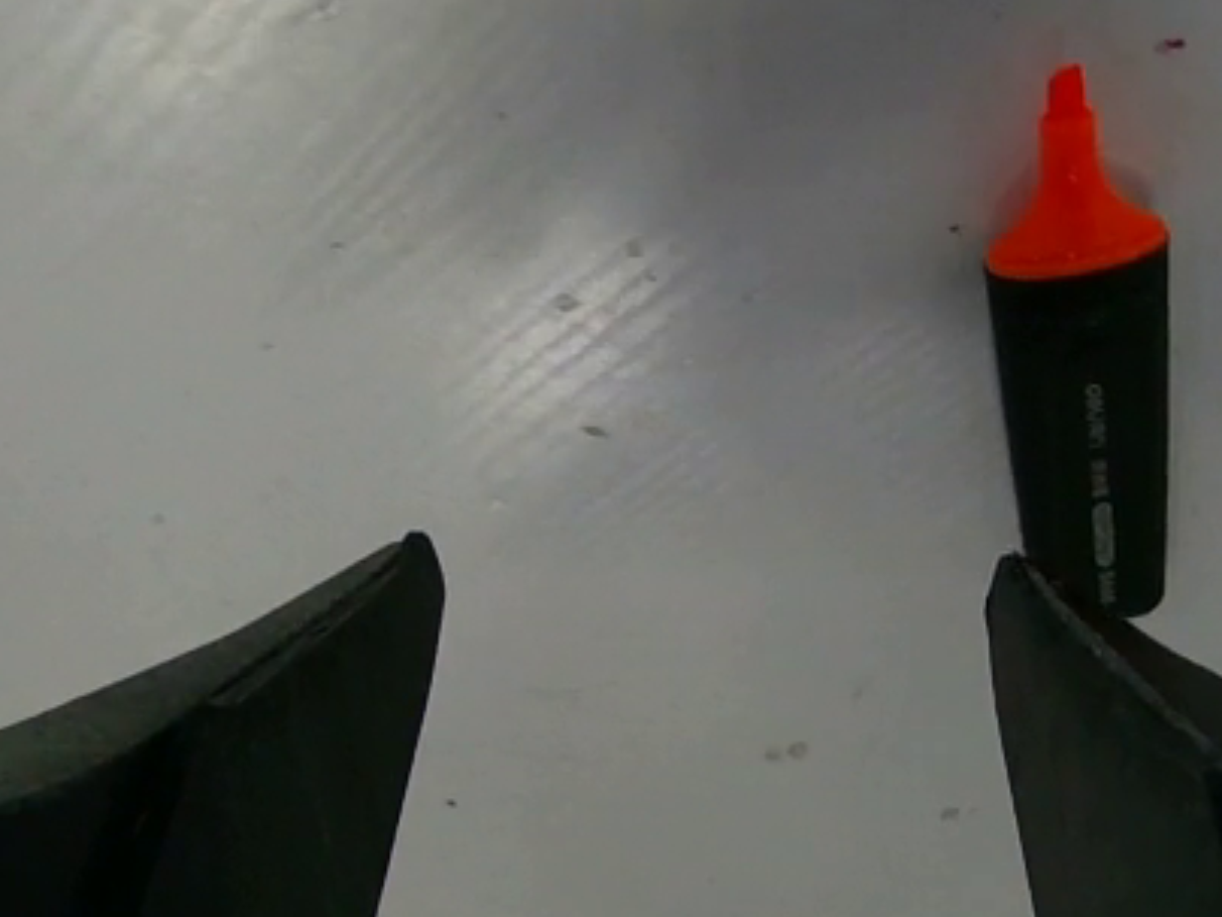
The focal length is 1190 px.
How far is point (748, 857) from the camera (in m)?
0.260
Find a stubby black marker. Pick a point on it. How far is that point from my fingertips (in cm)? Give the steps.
Where the fingertips would meet: pixel (713, 575), depth: about 14.9 cm
Stubby black marker: pixel (1078, 276), depth: about 17.4 cm
Forward = object depth - fingertip depth = 17.4 - 14.9 = 2.5 cm
Right of the fingertips: about 5.3 cm
Down from the fingertips: about -4.1 cm
Distance = sqrt(forward^2 + right^2 + down^2) = sqrt(2.5^2 + 5.3^2 + (-4.1)^2) = 7.2 cm
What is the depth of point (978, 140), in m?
0.179
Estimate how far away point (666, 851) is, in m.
0.258
